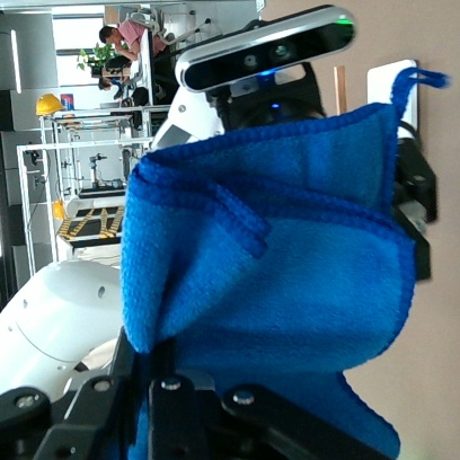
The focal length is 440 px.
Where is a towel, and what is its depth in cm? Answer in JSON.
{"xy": [267, 257], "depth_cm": 15.0}
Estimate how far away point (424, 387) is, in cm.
66.9
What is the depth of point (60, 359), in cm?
37.7
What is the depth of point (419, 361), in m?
0.68
